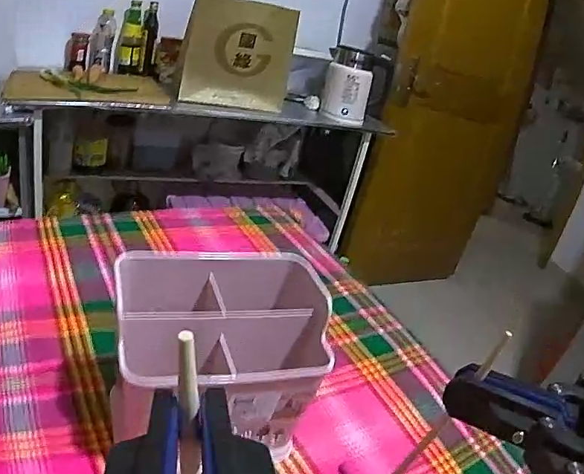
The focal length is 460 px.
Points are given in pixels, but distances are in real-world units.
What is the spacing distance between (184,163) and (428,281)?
1353 mm

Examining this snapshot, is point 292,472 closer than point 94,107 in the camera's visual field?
Yes

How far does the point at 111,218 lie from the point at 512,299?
2.33 metres

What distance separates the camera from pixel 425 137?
1.68 m

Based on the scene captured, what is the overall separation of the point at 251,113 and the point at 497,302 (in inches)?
68.21

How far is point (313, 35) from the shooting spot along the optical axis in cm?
168.7

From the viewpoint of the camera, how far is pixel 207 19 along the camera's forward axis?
108.1 centimetres

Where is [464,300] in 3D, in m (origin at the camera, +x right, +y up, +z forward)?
(0.877, -0.292, 2.171)

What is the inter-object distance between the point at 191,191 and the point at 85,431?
133.8cm

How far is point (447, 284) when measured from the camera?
2264mm

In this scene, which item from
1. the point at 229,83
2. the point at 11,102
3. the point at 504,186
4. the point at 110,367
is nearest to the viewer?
the point at 110,367

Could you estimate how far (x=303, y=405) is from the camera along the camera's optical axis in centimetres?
32.1

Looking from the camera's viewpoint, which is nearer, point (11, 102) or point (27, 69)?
point (11, 102)

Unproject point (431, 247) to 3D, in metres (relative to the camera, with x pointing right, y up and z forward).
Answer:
(0.662, -0.039, 2.087)

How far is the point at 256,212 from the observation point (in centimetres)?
74.1

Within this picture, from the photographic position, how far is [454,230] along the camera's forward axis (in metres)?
2.12

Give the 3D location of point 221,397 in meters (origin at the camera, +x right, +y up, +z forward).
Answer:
(-0.017, -0.041, 0.111)

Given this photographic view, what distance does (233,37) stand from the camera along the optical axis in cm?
111.7

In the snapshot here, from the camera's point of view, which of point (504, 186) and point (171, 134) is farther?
point (504, 186)

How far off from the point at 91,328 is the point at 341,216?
126.1 cm

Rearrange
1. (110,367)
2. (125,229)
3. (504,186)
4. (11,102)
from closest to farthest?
(110,367)
(125,229)
(11,102)
(504,186)

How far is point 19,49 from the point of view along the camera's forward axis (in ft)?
4.00

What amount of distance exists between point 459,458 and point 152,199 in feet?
4.68
